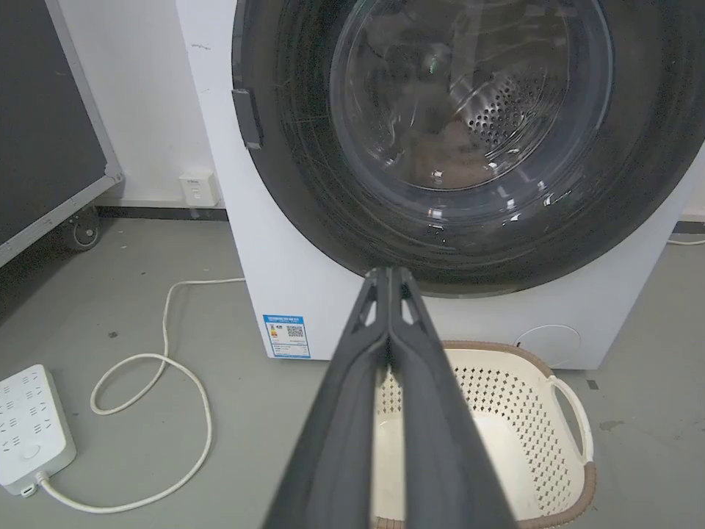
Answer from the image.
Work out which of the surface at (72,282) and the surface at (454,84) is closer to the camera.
the surface at (454,84)
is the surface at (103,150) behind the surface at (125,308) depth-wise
yep
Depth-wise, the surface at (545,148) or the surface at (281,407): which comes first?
the surface at (545,148)
